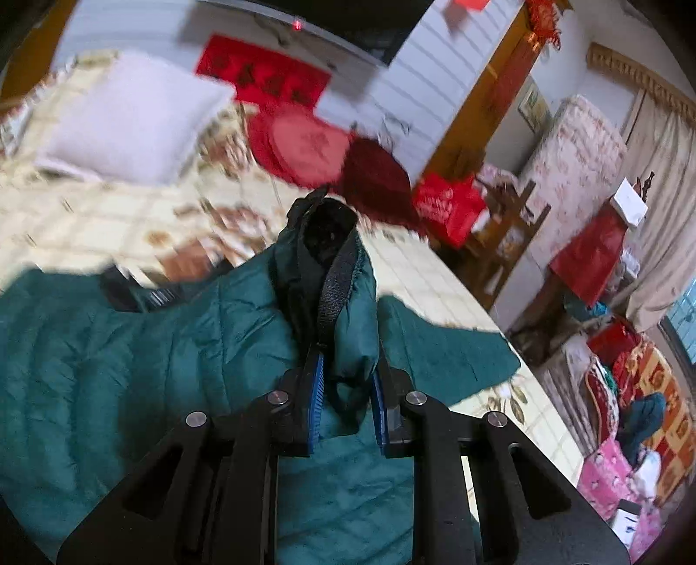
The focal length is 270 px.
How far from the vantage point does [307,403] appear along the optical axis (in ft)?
0.24

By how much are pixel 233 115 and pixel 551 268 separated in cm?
186.4

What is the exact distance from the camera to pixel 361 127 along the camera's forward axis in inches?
39.17

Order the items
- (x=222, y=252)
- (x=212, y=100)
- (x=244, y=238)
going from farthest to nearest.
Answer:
1. (x=212, y=100)
2. (x=244, y=238)
3. (x=222, y=252)

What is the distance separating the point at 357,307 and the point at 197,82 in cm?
74.8

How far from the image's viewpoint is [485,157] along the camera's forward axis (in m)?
1.31

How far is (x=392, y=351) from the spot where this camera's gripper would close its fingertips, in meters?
0.19

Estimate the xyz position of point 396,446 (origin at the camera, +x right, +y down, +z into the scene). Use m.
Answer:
(0.014, 0.044, 0.063)

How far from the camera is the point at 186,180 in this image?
21.14 inches

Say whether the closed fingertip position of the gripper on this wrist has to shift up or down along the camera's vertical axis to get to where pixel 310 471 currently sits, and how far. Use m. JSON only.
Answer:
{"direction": "down", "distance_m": 0.124}

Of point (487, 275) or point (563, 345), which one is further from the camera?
point (487, 275)

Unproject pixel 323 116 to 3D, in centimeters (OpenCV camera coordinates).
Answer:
(-8.1, -66.1, 90.5)

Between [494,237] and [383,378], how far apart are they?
4.167ft

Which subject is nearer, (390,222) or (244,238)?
(244,238)

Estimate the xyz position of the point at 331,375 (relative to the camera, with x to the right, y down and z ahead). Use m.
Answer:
(-0.005, 0.035, 0.100)

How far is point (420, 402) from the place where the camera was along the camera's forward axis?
74 millimetres

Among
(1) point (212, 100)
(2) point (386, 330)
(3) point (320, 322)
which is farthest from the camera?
(1) point (212, 100)

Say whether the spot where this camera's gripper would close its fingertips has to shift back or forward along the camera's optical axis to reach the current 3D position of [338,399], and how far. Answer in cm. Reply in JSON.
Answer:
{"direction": "back", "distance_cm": 3.0}

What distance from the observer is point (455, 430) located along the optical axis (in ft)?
0.20

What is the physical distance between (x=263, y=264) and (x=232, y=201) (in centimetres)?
45.6

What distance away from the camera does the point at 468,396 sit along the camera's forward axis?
0.38m

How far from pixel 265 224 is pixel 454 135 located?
3.814 feet

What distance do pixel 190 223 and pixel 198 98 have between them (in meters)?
0.38

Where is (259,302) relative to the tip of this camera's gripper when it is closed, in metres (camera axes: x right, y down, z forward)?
(-0.043, -0.026, 0.002)

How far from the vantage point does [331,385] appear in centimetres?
10.3

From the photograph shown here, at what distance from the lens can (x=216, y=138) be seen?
666 mm

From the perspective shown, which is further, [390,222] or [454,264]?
[454,264]
